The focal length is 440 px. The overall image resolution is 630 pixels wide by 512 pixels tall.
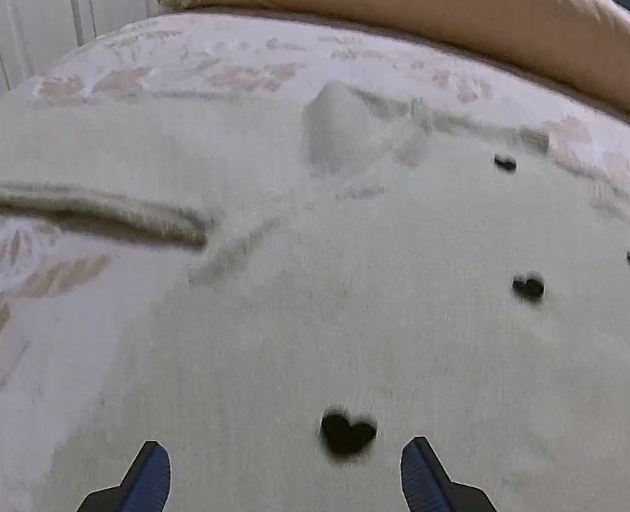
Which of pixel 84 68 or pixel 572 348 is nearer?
pixel 572 348

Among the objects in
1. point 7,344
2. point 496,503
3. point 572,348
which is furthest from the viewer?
point 572,348

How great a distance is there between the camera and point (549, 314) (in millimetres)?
205

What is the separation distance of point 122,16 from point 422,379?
1.672 metres

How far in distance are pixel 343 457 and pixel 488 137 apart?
30.8 centimetres

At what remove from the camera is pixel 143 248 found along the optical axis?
0.714ft

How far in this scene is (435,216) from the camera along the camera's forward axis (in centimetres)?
25.0

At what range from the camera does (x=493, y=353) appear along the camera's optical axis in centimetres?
18.2

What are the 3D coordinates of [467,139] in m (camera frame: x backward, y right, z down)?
(-0.337, 0.125, -0.099)

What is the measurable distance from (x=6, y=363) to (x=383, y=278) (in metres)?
0.182

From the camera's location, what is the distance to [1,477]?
120 millimetres

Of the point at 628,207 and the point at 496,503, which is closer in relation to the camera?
the point at 496,503

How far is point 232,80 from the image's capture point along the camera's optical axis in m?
0.394

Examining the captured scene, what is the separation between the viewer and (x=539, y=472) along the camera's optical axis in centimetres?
14.1

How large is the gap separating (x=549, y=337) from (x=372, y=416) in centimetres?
10.6

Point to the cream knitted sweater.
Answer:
(357, 324)

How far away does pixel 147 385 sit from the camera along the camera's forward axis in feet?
0.484

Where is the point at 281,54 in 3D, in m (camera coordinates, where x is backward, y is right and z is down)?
(-0.465, -0.035, -0.234)
